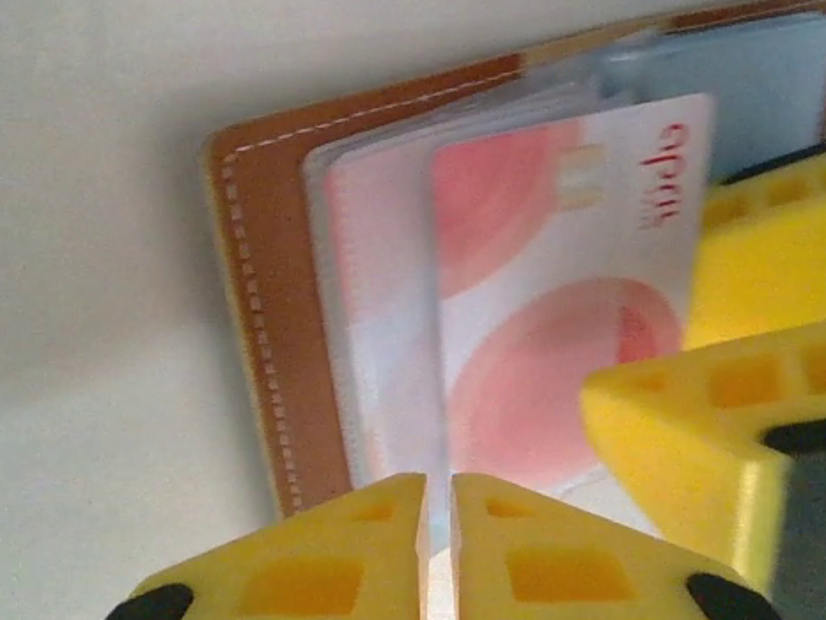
How much up or down, in tool terms, separates the jaws' aim from the brown card holder at column 252, row 160? Measure in inches.
Answer: Up: 1.6 inches
What advance is still needed to bring the fingertips level with the brown card holder at column 252, row 160? Measure in inches.
Answer: 1.1 inches
How far to the side of the end effector does the brown card holder at column 252, row 160 lie? Measure in inches.
Answer: Left: 1.1 inches
